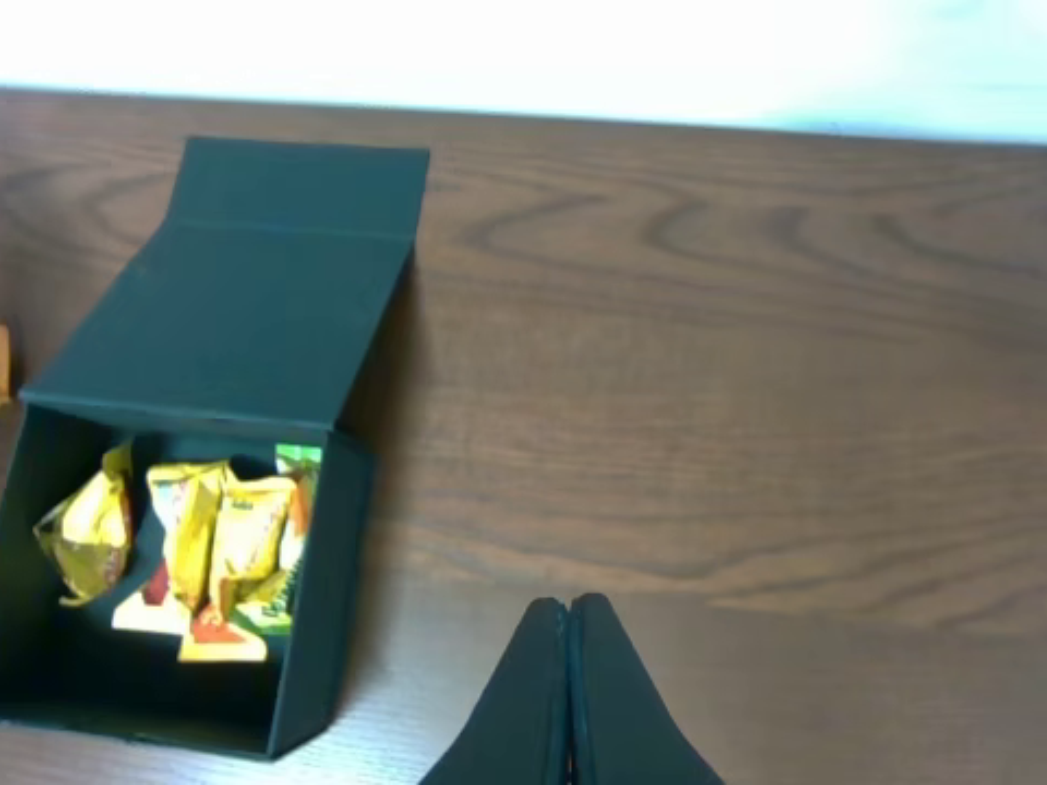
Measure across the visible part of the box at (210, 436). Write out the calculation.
True size ≈ 21.3 cm
Endpoints: (25, 406), (371, 463)
Size in the image = √((371 - 25)² + (463 - 406)²) = 351 px
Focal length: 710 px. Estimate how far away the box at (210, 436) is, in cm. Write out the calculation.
Distance = focal length × true size / size in the image = 710 × 21.3 / 351 = 43.1 cm
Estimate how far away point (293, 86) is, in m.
0.57
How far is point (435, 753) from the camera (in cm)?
44.1
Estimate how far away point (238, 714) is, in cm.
44.8
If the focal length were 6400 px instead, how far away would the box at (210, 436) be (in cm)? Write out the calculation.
Distance = focal length × true size / size in the image = 6400 × 21.3 / 351 = 388.4 cm
